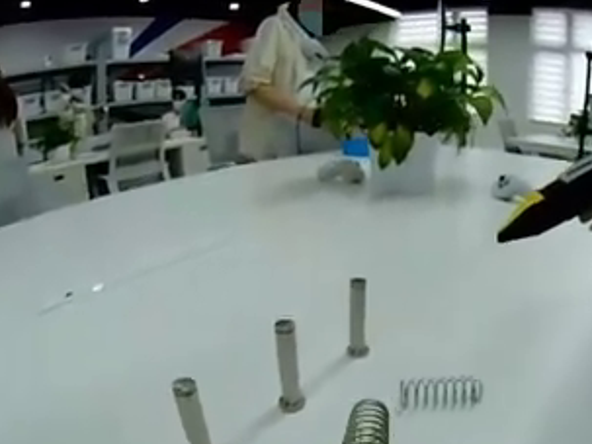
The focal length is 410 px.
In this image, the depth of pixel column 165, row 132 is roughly three hundred seven centimetres.
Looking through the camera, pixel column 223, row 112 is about two hundred sixty-four centimetres away.
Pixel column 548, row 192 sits twenty-seven centimetres from the camera.
